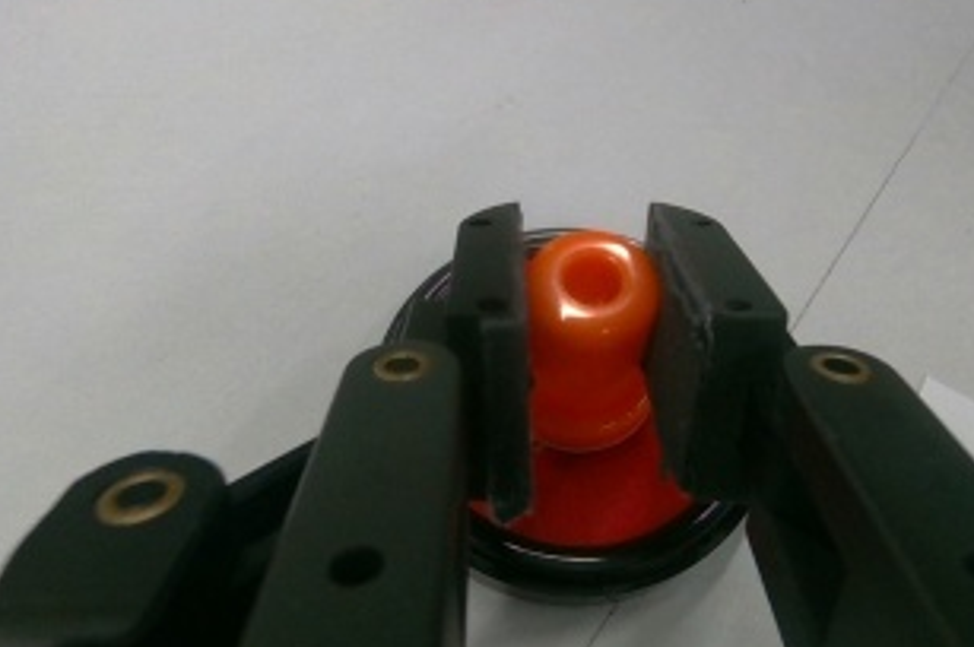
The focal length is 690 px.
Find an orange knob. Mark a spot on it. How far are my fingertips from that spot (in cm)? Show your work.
Where the fingertips would meet: pixel (566, 303), depth ≈ 10.8 cm
Orange knob: pixel (588, 274), depth ≈ 9.7 cm
Ahead = object depth - fingertip depth = 9.7 - 10.8 = -1.1 cm
Right of the fingertips ≈ 0.3 cm
Down from the fingertips ≈ -0.4 cm
Total distance = sqrt(ahead^2 + right^2 + down^2) = sqrt((-1.1)^2 + 0.3^2 + (-0.4)^2) = 1.2 cm
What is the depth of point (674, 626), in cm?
11.0
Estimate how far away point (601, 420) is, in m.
0.100
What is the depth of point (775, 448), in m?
0.071
